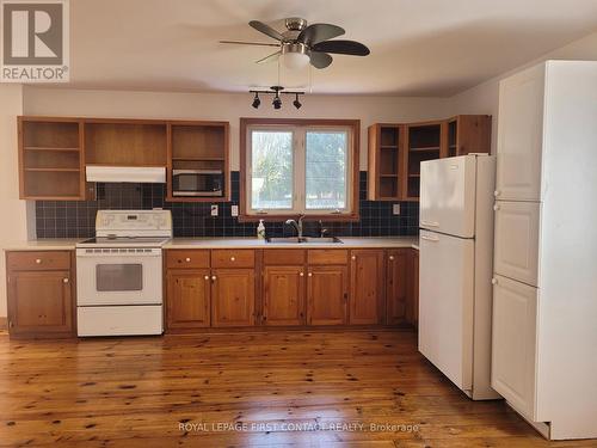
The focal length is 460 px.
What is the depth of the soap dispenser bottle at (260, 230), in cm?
490.8
